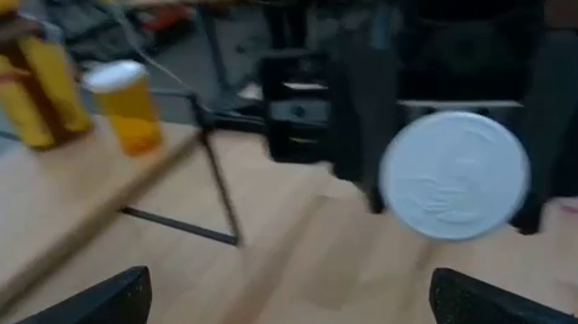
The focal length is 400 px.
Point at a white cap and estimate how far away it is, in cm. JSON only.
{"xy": [453, 166], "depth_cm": 12.0}
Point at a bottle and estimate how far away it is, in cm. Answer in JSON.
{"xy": [21, 64], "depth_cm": 34.5}
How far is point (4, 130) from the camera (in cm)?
324.7
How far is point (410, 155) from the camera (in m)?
0.121
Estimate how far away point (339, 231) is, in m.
0.442
